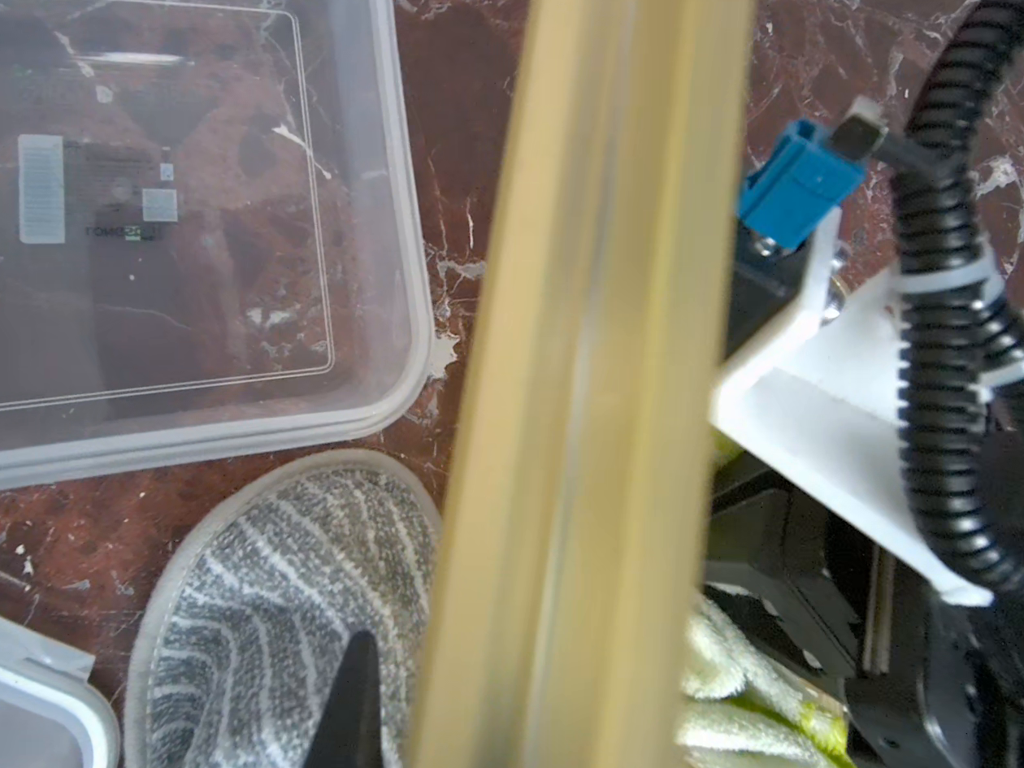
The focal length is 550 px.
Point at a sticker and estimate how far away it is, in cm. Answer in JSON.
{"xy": [41, 178], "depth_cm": 18.5}
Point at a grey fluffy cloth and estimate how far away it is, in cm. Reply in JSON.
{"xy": [307, 560], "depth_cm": 16.8}
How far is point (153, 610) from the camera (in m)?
0.164
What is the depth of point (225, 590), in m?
0.161
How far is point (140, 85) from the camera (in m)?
0.196
